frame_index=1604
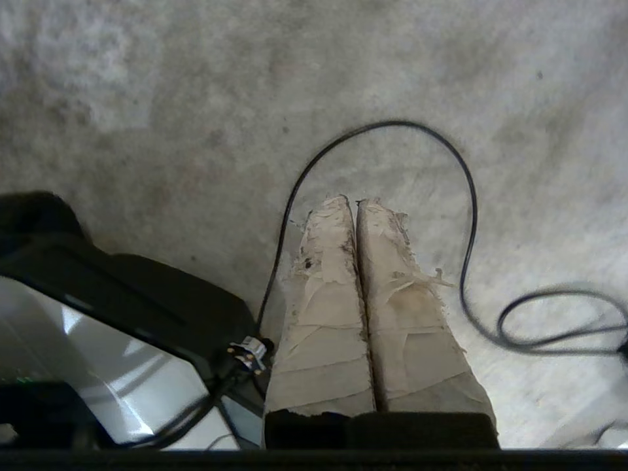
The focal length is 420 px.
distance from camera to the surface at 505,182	0.529 m
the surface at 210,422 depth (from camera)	0.359 m
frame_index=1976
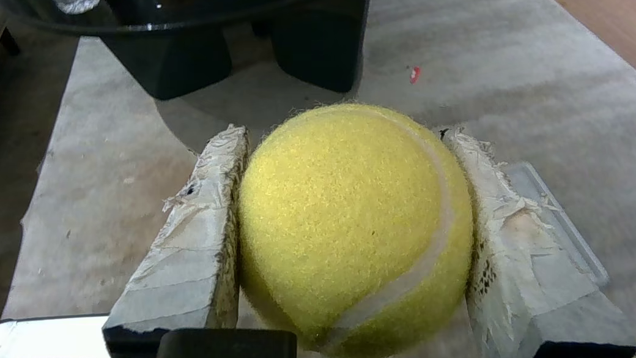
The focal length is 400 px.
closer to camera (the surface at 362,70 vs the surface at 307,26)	the surface at 307,26
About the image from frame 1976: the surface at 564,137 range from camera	0.886 m
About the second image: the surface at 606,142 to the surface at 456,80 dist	0.363 m
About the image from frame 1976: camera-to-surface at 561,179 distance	0.824 m
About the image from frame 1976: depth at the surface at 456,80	1.023 m
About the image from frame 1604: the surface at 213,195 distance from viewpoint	0.527 m
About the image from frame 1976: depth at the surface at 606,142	0.868 m
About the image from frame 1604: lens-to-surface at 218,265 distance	0.565 m
